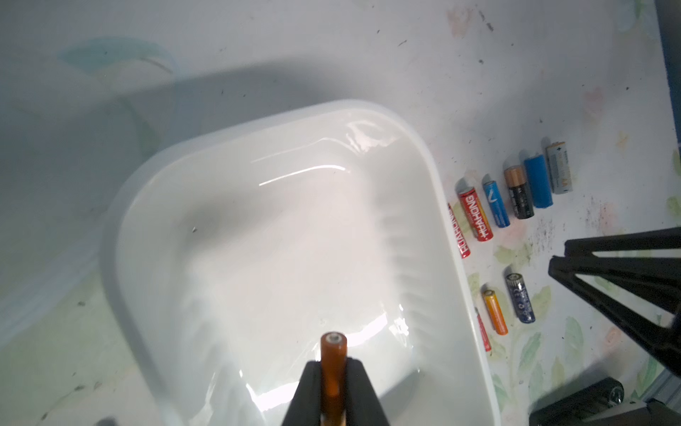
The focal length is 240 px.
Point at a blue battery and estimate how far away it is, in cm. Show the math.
Position in the image: (490, 187)
Endpoints: (488, 182), (504, 227)
Size in pixels = sqrt((504 - 488)^2 + (227 - 182)^2) = 48 px
Real size ≈ 4.3 cm
Depth = focal length * real size / size in pixels = 240 * 4.3 / 48 = 21.5 cm
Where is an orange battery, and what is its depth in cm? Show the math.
Position in the image: (490, 298)
Endpoints: (487, 290), (503, 334)
Size in pixels = sqrt((503 - 487)^2 + (334 - 290)^2) = 47 px
Real size ≈ 4.3 cm
Depth = focal length * real size / size in pixels = 240 * 4.3 / 47 = 22.0 cm
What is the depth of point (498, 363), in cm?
23.9
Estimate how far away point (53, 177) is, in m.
0.133
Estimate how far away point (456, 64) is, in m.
0.206
